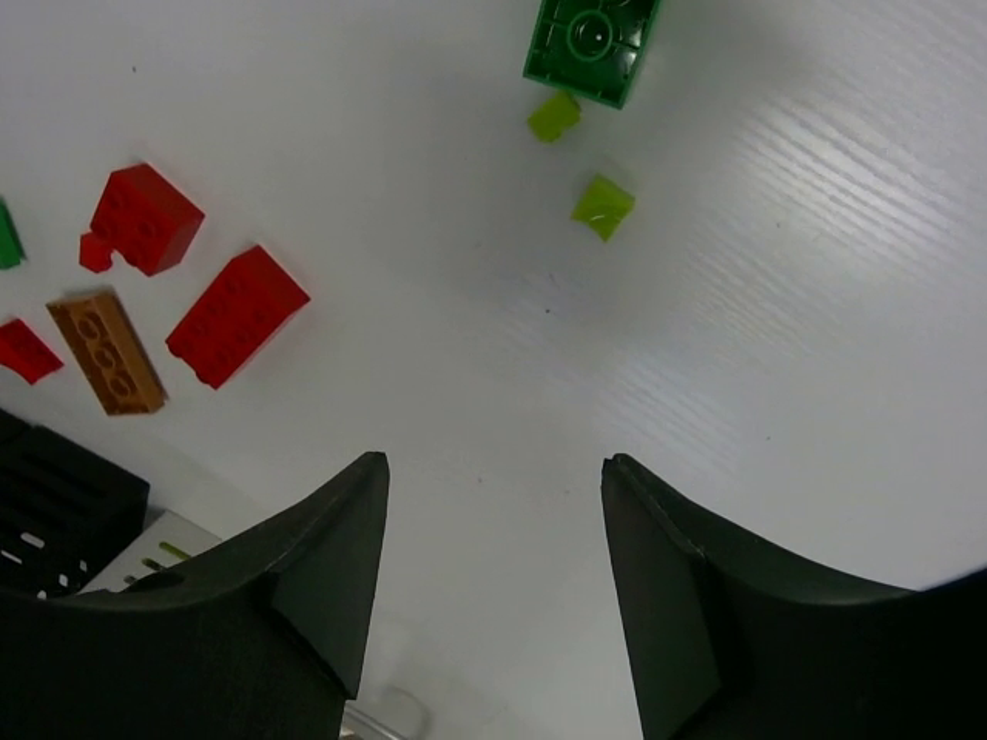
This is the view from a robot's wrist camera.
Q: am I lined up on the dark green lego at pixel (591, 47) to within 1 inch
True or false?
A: false
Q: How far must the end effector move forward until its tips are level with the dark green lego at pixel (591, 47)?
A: That'd be 4.1 inches.
